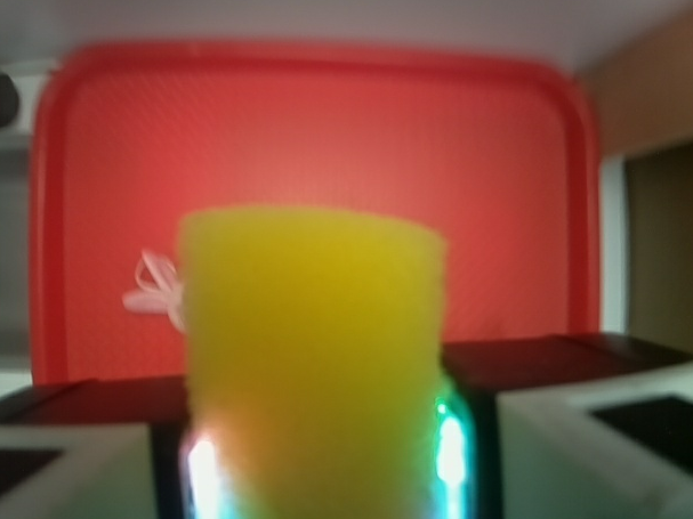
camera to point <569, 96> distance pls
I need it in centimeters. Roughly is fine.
roughly 28 cm
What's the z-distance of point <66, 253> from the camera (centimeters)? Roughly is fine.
roughly 25 cm
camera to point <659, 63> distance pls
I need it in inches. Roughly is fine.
roughly 9 in
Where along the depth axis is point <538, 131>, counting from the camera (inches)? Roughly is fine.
roughly 11 in
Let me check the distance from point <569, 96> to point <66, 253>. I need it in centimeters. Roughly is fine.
roughly 39 cm
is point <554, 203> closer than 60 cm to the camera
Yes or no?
yes
